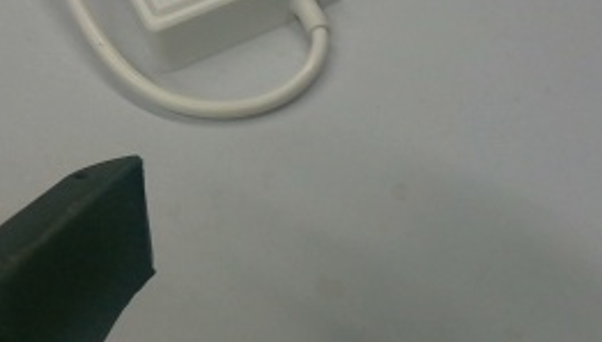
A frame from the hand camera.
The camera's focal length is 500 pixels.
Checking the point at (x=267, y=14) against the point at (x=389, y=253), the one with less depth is the point at (x=389, y=253).
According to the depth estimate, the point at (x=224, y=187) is eighteen centimetres from the camera.
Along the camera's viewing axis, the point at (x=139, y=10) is twenty centimetres out.
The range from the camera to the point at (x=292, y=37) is twenty-one centimetres.
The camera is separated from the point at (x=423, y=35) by twenty-one centimetres.
